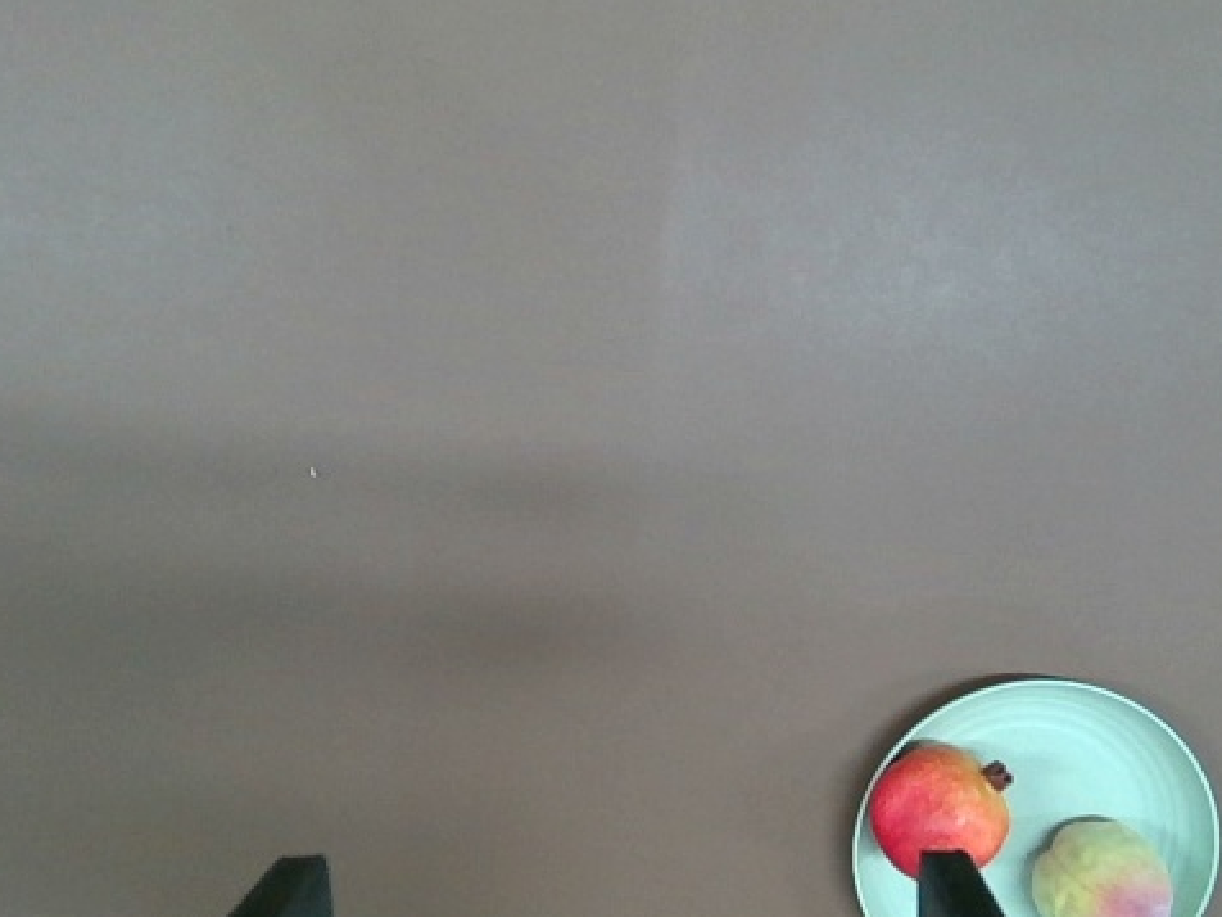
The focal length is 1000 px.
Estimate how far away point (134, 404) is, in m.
0.614
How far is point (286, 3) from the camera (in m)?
0.572
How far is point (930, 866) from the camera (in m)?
0.138
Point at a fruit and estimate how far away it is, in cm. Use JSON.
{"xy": [933, 800], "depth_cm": 56.9}
